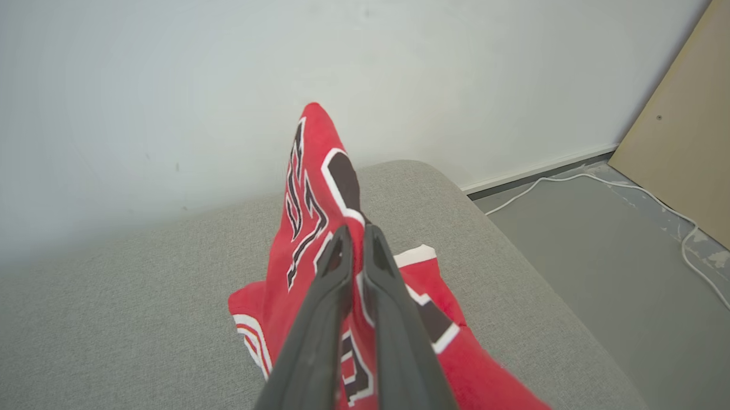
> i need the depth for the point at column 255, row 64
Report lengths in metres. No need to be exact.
0.44 m.
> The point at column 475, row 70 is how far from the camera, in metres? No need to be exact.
0.57 m.
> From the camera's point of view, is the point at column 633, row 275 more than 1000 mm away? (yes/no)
No.
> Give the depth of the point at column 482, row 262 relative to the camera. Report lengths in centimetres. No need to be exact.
35 cm.
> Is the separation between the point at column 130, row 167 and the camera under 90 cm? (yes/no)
Yes.
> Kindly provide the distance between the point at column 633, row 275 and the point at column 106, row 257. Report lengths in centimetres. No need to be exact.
103 cm.
